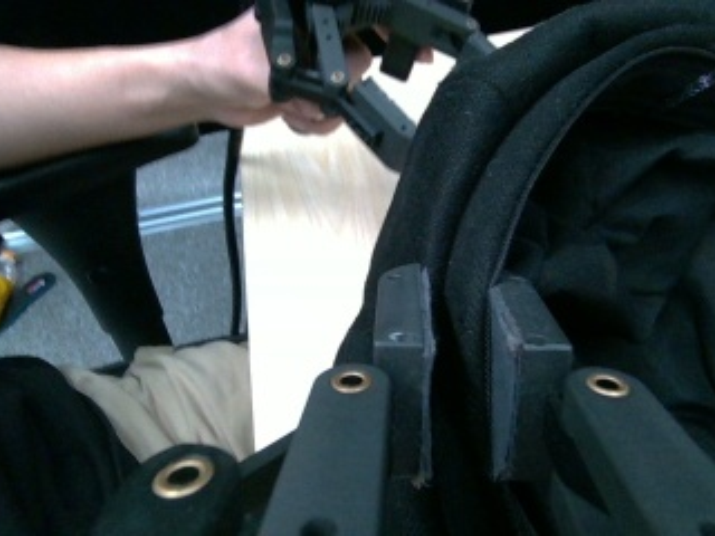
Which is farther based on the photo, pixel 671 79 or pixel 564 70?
pixel 671 79

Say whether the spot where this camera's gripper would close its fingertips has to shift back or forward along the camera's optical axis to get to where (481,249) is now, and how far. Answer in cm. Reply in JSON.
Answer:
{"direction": "back", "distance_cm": 1.9}

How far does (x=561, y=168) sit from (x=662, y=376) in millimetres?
89

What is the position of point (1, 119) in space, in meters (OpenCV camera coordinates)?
(-0.222, -0.093, 0.324)

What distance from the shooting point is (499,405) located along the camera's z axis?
3.20 inches

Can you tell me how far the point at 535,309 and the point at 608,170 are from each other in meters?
0.10

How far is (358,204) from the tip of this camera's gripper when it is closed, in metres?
0.26

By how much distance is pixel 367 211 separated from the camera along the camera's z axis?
0.36 m

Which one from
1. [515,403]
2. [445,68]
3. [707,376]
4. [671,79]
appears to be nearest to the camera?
[515,403]

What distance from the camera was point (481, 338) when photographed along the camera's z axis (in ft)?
0.29

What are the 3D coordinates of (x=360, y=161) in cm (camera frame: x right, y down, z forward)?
(0.4, -8.5, 39.1)

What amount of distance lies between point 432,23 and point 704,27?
5.60 inches

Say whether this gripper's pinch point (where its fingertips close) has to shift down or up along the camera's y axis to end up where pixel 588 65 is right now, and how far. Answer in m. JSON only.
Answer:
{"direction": "up", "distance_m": 0.051}

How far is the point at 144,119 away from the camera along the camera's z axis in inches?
12.86

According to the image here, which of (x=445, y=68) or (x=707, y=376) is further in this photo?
(x=445, y=68)

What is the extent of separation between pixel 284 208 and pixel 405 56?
153 millimetres

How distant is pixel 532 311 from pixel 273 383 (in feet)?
0.74

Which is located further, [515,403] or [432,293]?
[432,293]

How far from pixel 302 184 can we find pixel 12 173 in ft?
0.65

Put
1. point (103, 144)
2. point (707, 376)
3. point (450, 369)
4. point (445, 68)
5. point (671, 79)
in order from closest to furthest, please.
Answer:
point (450, 369) → point (671, 79) → point (707, 376) → point (103, 144) → point (445, 68)

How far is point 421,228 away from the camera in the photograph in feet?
0.35

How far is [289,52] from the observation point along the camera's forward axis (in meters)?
0.20

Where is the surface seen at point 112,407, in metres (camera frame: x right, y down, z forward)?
(-0.180, 0.104, 0.377)

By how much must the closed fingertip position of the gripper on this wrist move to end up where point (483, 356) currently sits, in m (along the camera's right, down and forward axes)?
(0.005, 0.010, -0.022)

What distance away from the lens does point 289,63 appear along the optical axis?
0.652 ft

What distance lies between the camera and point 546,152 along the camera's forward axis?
0.300ft

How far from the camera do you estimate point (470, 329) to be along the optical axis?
0.09 metres
